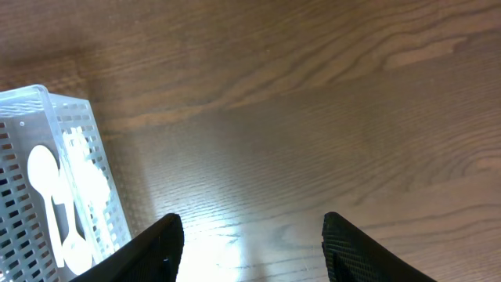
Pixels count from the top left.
Query: What lateral correction lines the TCP up with the white spoon at x=42, y=165?
Result: 27.1 cm left, roughly.
Query: The white spoon at x=42, y=165: still ahead of the fingertips after they advance 11 cm in the direction they face? Return a boolean.
Result: true
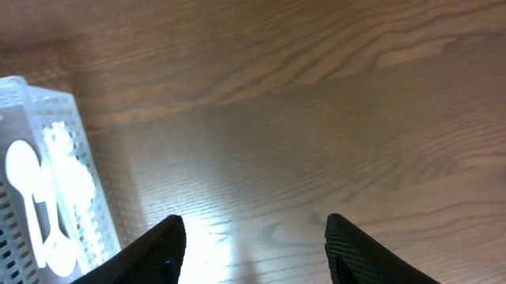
Query: What lateral correction lines the TCP up with the white spoon at x=21, y=161?
Result: 28.8 cm left, roughly.
Query: The white spoon at x=21, y=161: still ahead of the fingertips after they advance 12 cm in the direction they face? Return a boolean.
Result: true
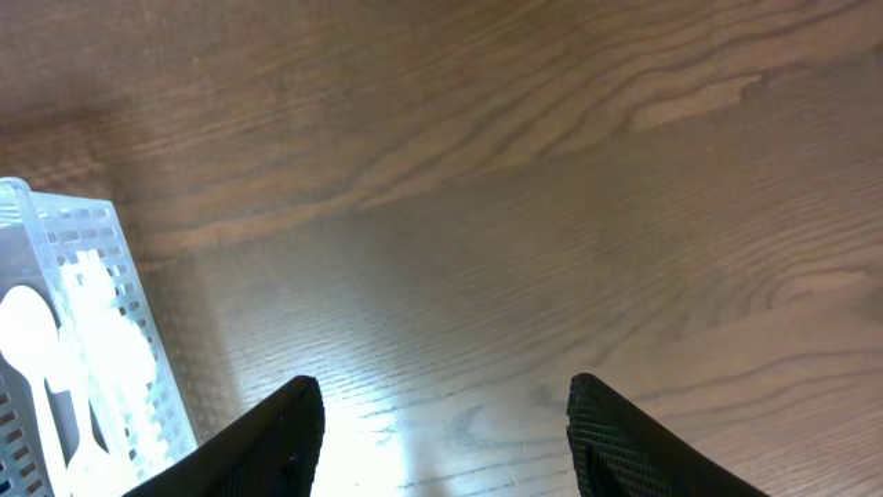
Query: What lateral correction lines the TCP up with the white spoon at x=29, y=336?
Result: 29.5 cm left, roughly.
Query: The white spoon at x=29, y=336: still ahead of the fingertips after they advance 12 cm in the direction they face? Return a boolean.
Result: true
